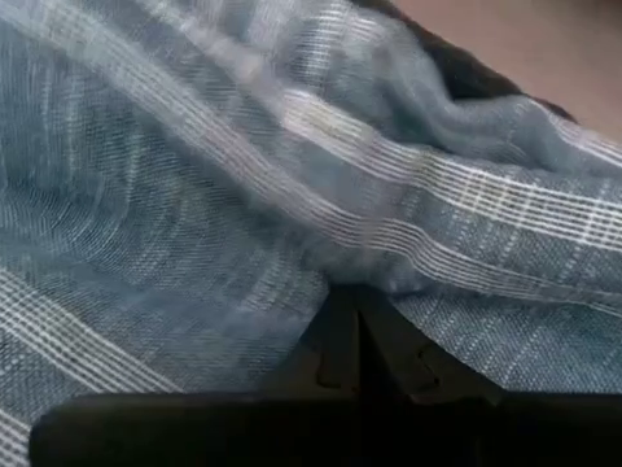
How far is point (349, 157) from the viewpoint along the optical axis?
101mm

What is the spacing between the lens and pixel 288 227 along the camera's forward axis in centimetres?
10.7

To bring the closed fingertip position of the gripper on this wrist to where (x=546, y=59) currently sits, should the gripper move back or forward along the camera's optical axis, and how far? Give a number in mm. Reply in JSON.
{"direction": "forward", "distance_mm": 45}

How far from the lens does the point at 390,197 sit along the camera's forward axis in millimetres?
102

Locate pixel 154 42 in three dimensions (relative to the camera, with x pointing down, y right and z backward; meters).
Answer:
(-0.048, -0.039, -0.105)

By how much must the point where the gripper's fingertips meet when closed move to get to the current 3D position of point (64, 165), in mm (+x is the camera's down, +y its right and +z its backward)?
(-38, -80, -6)

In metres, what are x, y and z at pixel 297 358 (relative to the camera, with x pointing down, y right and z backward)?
(0.020, -0.002, -0.067)

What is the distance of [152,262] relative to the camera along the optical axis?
0.389 ft

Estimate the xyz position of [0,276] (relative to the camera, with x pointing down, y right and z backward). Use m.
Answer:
(0.012, -0.084, -0.113)

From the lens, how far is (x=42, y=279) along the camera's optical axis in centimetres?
11.3

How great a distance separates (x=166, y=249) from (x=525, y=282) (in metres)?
0.094

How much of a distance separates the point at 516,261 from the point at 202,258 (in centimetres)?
8.0

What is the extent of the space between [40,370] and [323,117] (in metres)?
0.092

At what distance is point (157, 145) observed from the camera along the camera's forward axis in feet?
0.354

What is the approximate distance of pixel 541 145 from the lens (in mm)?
102

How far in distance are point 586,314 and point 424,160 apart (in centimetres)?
5.6

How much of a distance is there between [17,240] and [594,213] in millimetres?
152

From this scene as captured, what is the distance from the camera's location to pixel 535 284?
99 millimetres

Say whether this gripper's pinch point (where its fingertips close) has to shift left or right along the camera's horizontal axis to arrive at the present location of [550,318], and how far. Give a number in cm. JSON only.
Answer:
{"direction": "right", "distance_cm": 4.9}

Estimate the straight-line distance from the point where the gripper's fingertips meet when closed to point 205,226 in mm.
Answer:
46

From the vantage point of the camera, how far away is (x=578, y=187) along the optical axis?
0.311 feet

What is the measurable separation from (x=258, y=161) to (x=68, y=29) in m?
0.058
